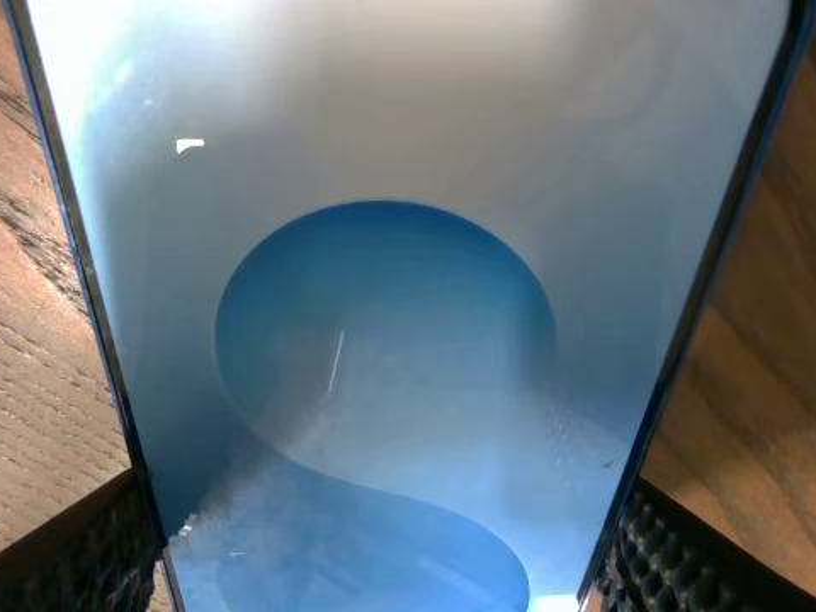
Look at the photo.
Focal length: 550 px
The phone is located 5.7cm from the end effector's fingertips.
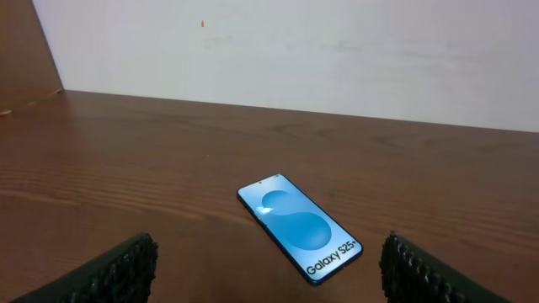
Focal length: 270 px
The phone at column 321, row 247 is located 20.9cm from the end effector's fingertips.
